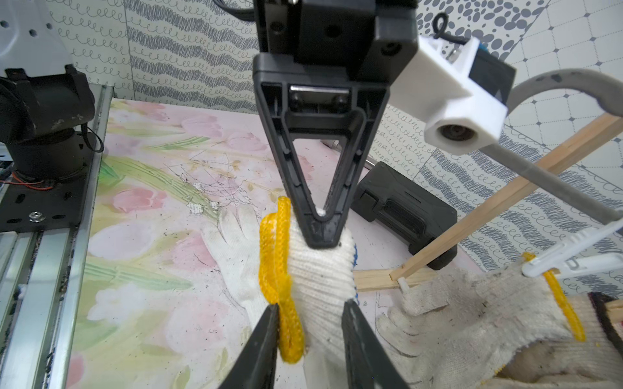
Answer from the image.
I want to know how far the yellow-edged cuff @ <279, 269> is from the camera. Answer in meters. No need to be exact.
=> 0.10
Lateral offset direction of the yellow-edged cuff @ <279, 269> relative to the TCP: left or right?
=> left
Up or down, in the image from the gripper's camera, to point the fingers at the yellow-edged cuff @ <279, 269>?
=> up
